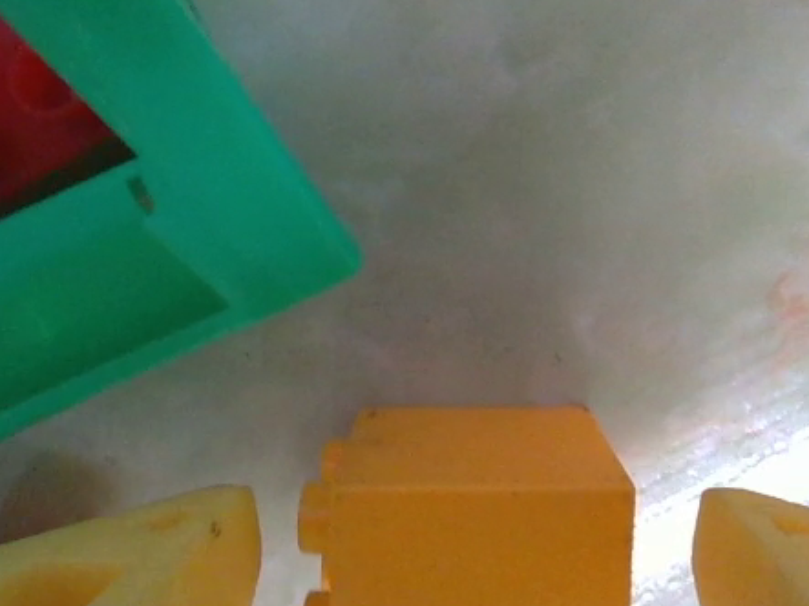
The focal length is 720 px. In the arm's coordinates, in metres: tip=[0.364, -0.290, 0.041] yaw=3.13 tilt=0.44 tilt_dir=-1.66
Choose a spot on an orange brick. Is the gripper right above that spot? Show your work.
Orange brick: at (472, 572)
Spot straight below the gripper: (475, 477)
Error right in the image ≈ 0.000 m
Error up in the image ≈ -0.010 m
Image right, in the arm's axes = (cos(yaw), sin(yaw)) = (cos(3.13), sin(3.13)) = (-1.000, 0.012)
Image up, in the arm's axes = (-sin(yaw), cos(yaw)) = (-0.012, -1.000)
Move = error right * image right + error up * image up = 0.000 * (-1.000, 0.012) + (-0.010) * (-0.012, -1.000) = (0.000, 0.010) m
Target = tip + move = (0.364, -0.290) + (0.000, 0.010) = (0.364, -0.280) m
Length of the move = sqrt(0.000^2 + 0.010^2) = 0.010 m
Lined up (within 0.02 m)? 0.010 < 0.02, so yes
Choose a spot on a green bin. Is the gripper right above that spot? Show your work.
Green bin: at (159, 165)
Spot straight below the gripper: (475, 477)
Error right in the image ≈ -0.029 m
Error up in the image ≈ 0.040 m
Image right, in the arm's axes = (cos(yaw), sin(yaw)) = (cos(3.13), sin(3.13)) = (-1.000, 0.012)
Image up, in the arm's axes = (-sin(yaw), cos(yaw)) = (-0.012, -1.000)
Move = error right * image right + error up * image up = -0.029 * (-1.000, 0.012) + 0.040 * (-0.012, -1.000) = (0.029, -0.040) m
Target = tip + move = (0.364, -0.290) + (0.029, -0.040) = (0.393, -0.330) m
Length of the move = sqrt(0.029^2 + (-0.040)^2) = 0.049 m
Lined up (within 0.02 m)? 0.049 >= 0.02, so no
